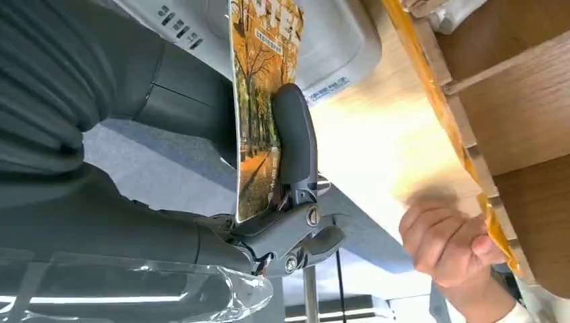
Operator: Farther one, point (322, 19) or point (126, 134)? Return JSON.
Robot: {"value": "point (126, 134)"}
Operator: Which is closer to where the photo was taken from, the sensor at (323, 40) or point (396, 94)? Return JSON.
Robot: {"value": "sensor at (323, 40)"}
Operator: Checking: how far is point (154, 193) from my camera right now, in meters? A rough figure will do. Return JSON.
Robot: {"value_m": 1.80}
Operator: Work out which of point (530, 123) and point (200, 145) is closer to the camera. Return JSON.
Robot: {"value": "point (530, 123)"}
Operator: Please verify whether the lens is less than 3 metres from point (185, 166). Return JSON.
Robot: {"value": true}
